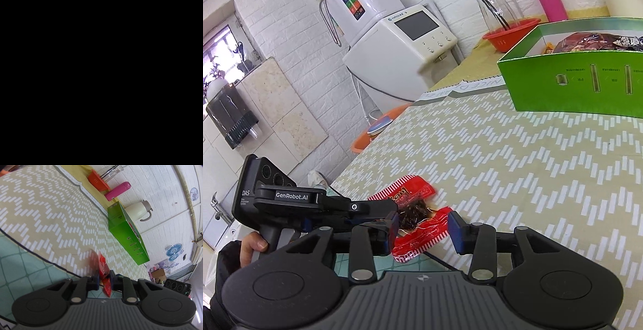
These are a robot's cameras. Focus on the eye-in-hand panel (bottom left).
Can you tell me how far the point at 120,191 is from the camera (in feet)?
1.800

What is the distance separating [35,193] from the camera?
0.106 metres

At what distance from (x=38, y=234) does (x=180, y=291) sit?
30.9 centimetres

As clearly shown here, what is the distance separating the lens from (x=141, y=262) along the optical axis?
453mm

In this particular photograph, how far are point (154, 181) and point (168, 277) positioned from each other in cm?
236.2

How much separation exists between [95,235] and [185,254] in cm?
193.5

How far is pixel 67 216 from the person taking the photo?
163 millimetres

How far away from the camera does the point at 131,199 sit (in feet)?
2.207

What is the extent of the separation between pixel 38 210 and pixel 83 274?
12.1cm

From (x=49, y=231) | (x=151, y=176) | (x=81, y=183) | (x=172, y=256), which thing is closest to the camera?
(x=49, y=231)

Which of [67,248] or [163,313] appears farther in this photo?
[67,248]

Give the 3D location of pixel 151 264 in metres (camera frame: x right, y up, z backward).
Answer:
(0.784, -0.251, -1.448)

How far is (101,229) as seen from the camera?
27.1 centimetres

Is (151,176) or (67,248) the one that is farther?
(151,176)

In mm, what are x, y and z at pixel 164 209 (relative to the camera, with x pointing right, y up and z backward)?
(575, 382, -719)

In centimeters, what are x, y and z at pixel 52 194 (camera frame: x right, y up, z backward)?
(-10.5, 11.1, -14.6)

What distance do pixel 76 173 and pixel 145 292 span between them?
1.629 feet

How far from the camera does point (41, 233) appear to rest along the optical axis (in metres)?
0.103

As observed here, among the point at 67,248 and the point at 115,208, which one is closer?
the point at 67,248

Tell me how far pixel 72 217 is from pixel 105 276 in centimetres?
13.2

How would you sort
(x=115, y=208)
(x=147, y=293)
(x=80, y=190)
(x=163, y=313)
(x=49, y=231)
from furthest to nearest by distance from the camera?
1. (x=115, y=208)
2. (x=80, y=190)
3. (x=49, y=231)
4. (x=147, y=293)
5. (x=163, y=313)

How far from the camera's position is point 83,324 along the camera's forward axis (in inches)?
1.44

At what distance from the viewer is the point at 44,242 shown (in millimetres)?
104
